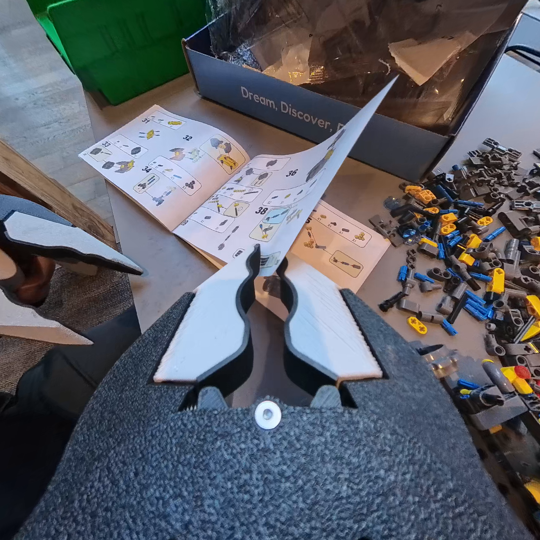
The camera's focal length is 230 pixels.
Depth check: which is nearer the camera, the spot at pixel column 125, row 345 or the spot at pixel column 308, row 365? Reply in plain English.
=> Going with the spot at pixel column 308, row 365.
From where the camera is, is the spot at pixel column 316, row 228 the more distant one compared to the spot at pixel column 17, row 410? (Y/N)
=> N
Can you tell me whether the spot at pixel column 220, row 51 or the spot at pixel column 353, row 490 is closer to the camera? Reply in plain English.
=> I'd say the spot at pixel column 353, row 490.
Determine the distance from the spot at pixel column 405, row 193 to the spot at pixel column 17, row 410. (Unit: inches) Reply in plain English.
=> 21.0 inches
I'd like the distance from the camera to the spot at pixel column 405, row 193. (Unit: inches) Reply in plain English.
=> I'd estimate 9.5 inches.
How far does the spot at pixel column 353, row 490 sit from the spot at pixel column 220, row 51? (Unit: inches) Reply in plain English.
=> About 14.9 inches.
